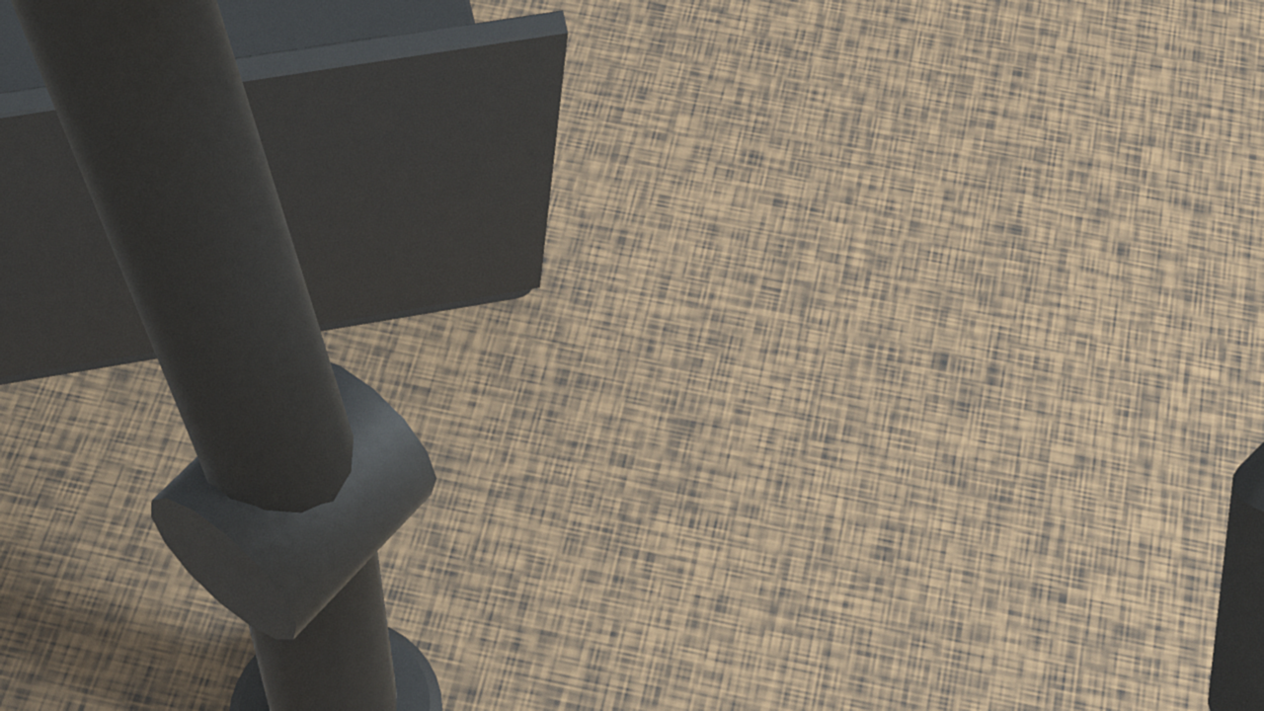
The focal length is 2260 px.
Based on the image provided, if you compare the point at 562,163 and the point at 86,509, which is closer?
the point at 86,509

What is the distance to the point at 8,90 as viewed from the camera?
3.043ft

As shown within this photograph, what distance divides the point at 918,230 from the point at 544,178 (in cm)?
19.5

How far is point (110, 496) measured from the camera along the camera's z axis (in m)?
0.84

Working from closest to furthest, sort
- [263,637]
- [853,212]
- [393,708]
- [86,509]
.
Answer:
1. [263,637]
2. [393,708]
3. [86,509]
4. [853,212]

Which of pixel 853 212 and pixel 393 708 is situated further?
pixel 853 212

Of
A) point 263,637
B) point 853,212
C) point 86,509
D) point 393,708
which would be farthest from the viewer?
point 853,212

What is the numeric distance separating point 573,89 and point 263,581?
1.287ft

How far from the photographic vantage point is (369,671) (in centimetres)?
70.3

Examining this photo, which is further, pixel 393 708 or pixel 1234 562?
pixel 393 708

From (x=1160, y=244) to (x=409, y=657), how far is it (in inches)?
14.10

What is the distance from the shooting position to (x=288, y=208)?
0.77 m

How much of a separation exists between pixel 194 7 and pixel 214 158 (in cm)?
4.0

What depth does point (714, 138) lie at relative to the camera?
940 mm

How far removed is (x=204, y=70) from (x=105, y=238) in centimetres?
28.0

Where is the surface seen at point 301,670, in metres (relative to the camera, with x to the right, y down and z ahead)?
(-0.100, 0.095, 0.685)

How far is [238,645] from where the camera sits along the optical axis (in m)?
0.81

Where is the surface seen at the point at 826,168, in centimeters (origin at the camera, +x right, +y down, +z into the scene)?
(8.0, -7.7, 93.3)

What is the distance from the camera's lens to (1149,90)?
96.2 centimetres

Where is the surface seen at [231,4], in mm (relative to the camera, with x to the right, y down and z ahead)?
(-170, -149, 957)

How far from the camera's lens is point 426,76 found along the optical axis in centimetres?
69.9

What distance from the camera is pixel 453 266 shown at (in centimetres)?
84.7

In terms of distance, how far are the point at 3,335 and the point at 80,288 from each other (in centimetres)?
4.5
